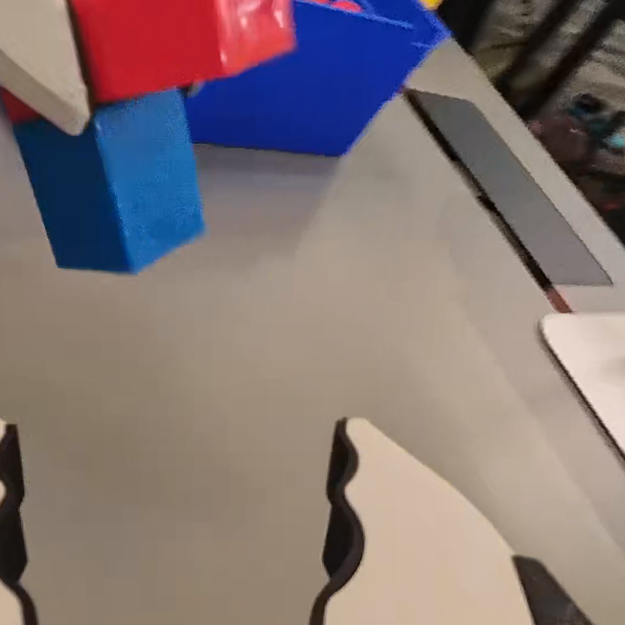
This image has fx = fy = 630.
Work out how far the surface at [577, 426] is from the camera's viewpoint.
roughly 46.7 centimetres
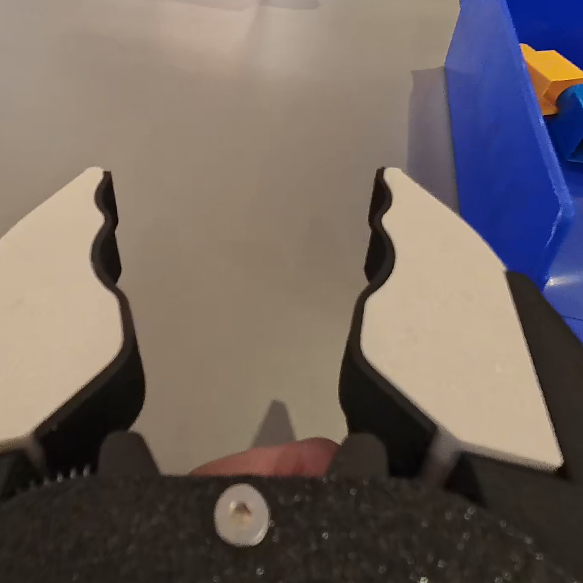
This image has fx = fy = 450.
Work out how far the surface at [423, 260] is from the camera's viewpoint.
roughly 9.4 centimetres
